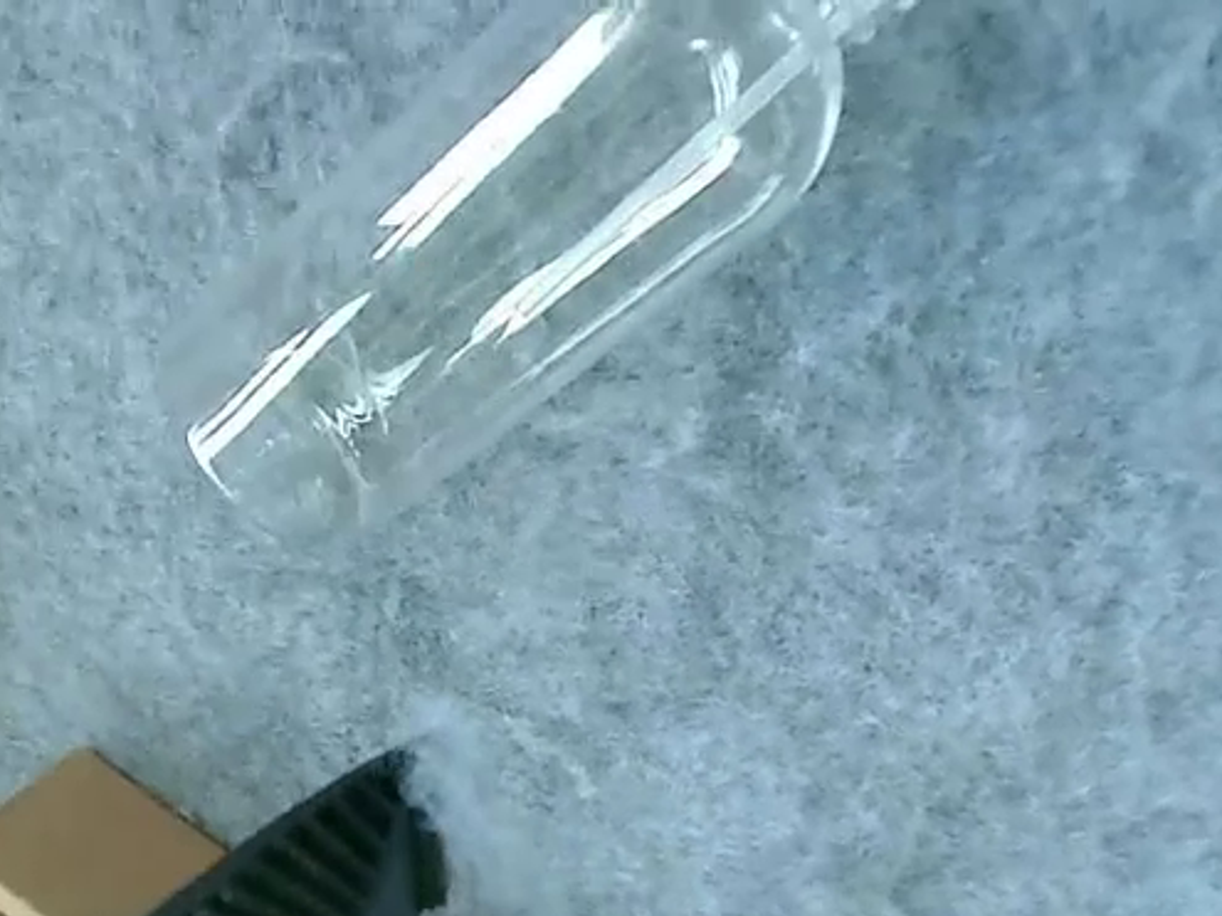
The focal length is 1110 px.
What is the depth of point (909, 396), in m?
0.165
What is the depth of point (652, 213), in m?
0.165
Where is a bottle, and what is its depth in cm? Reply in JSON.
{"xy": [519, 235], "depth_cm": 17.0}
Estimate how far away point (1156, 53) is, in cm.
14.3
